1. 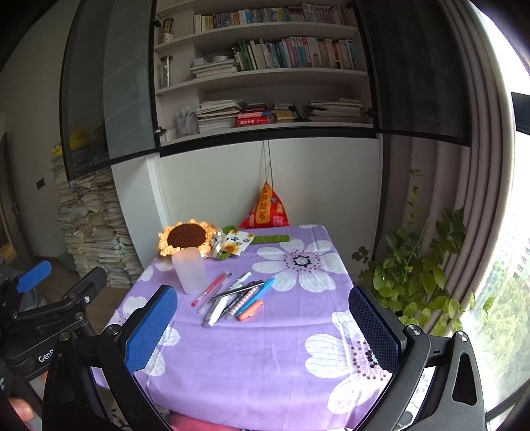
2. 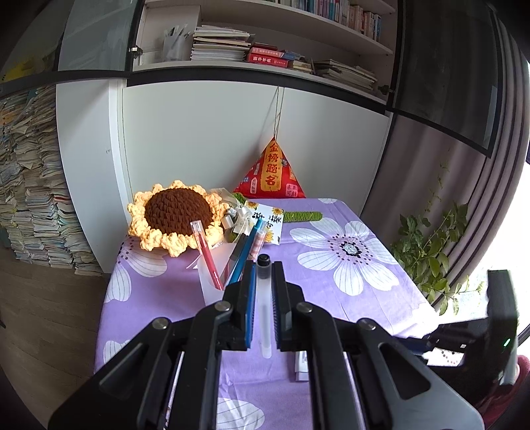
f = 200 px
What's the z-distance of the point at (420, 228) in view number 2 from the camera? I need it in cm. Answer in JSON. {"value_cm": 57}
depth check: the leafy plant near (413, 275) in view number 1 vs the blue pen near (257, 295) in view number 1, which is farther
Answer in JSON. {"value": "leafy plant"}
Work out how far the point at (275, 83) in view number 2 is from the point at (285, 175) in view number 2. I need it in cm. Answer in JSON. {"value_cm": 32}
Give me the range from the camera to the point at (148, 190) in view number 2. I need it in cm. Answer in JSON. {"value_cm": 63}
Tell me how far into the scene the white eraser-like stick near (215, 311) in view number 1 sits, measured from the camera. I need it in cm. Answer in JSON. {"value_cm": 38}
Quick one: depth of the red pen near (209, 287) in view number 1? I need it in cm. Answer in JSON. {"value_cm": 47}
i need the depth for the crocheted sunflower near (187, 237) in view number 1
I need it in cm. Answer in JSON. {"value_cm": 59}
